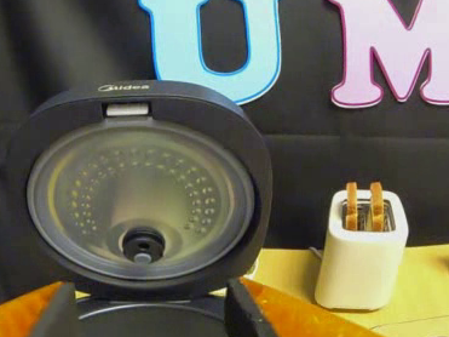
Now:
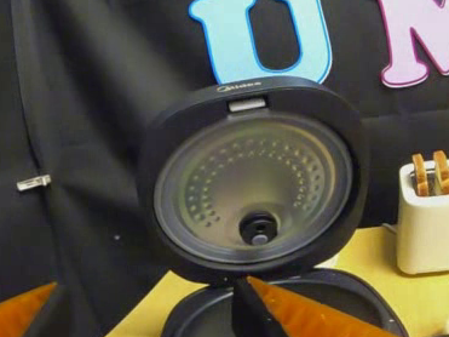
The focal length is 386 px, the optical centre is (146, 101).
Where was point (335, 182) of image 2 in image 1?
[234, 206]
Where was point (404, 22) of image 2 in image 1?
[365, 40]
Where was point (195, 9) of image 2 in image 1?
out of view
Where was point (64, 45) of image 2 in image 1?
[8, 22]
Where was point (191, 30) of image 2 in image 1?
[138, 20]
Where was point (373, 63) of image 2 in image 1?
[324, 79]
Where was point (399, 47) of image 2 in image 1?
[355, 66]
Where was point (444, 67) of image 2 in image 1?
[401, 93]
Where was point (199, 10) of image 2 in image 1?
[149, 0]
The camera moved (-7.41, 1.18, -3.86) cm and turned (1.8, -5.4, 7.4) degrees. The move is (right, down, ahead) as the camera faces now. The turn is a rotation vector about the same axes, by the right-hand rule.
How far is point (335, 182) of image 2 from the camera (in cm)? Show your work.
In image 1: (234, 206)
Lens distortion: too large to triangulate
Depth: about 36.7 cm
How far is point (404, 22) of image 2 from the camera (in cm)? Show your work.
In image 1: (365, 40)
Lens distortion: too large to triangulate
Depth: about 72.4 cm
